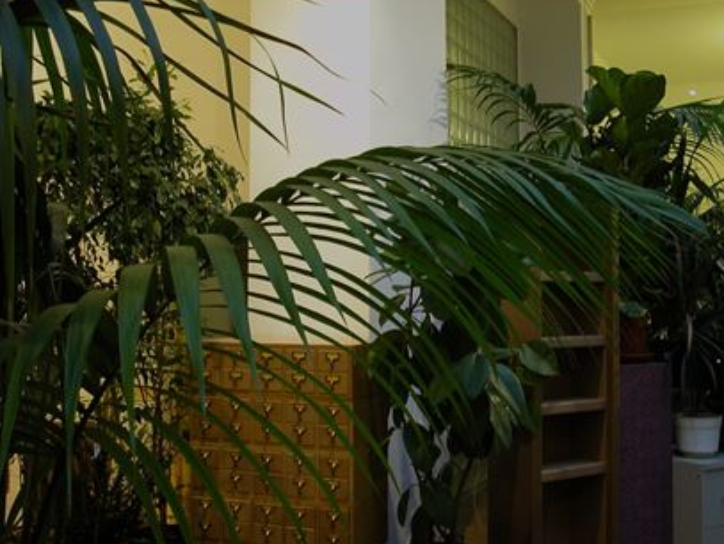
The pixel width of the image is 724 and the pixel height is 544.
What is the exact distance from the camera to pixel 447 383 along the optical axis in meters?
1.08

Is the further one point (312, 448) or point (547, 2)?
point (547, 2)

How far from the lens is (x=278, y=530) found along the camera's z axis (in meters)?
4.01

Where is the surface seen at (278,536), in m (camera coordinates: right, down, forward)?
(-0.33, 1.05, 4.00)

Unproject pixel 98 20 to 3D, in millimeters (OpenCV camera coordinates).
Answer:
(-214, -205, 810)

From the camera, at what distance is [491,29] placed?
7309mm

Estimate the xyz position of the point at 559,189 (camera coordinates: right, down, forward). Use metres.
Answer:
(0.22, -0.09, 1.13)

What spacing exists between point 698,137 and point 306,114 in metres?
2.30

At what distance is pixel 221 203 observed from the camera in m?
4.26

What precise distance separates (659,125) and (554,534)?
6.65 ft

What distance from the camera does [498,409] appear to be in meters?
3.94

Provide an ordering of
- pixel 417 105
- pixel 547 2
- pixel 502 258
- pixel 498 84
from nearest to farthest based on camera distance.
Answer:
pixel 502 258 → pixel 417 105 → pixel 498 84 → pixel 547 2

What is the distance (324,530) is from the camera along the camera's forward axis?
13.0 ft

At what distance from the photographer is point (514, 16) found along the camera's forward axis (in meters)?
7.88

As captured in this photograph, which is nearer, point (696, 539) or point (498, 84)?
point (696, 539)

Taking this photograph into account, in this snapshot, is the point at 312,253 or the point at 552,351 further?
the point at 552,351

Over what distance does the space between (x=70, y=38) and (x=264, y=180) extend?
151 inches

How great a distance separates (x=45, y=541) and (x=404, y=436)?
2.73 meters

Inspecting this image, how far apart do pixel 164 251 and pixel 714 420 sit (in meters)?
4.41

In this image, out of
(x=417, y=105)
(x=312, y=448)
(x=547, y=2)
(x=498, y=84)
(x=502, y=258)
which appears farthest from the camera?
(x=547, y=2)

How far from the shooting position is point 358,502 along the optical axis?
3.97m

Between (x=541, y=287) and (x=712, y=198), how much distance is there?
415 cm

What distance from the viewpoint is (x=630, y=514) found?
4.60 m
